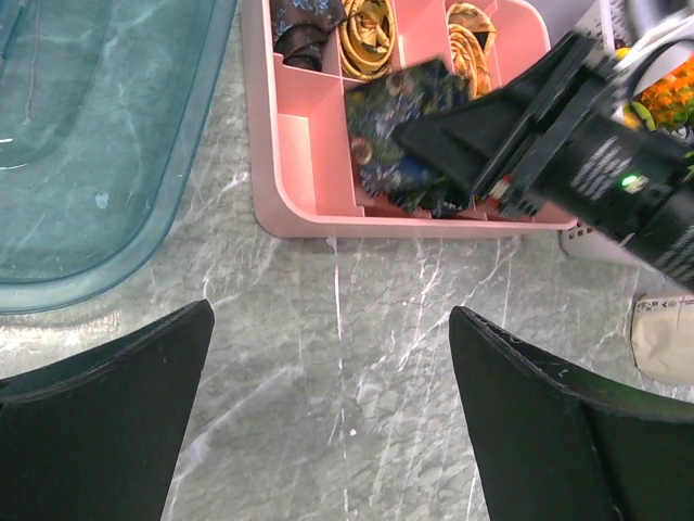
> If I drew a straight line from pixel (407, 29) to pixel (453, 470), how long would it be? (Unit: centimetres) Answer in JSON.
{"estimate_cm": 42.9}
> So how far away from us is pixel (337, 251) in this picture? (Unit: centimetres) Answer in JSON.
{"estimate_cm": 37.0}
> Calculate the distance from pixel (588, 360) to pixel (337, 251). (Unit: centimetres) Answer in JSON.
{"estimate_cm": 34.9}
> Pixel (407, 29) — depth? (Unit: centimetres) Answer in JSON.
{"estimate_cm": 42.6}
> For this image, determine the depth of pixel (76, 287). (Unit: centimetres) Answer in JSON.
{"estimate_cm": 27.3}
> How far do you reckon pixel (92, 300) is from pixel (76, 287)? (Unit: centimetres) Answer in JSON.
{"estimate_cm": 1.3}
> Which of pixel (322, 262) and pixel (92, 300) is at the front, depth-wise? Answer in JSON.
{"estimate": "pixel (92, 300)"}
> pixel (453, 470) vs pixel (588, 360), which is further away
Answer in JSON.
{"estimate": "pixel (588, 360)"}
